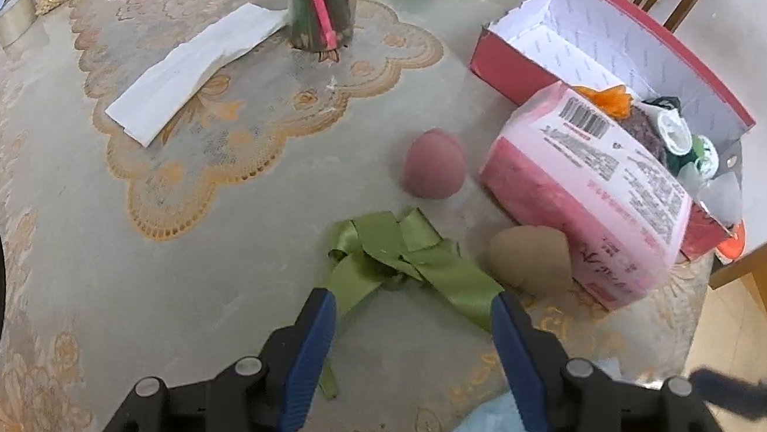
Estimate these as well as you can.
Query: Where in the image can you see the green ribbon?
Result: column 402, row 256
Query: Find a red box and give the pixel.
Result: column 612, row 63
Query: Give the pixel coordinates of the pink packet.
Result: column 586, row 191
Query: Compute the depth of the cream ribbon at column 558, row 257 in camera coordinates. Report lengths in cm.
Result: cream ribbon not visible
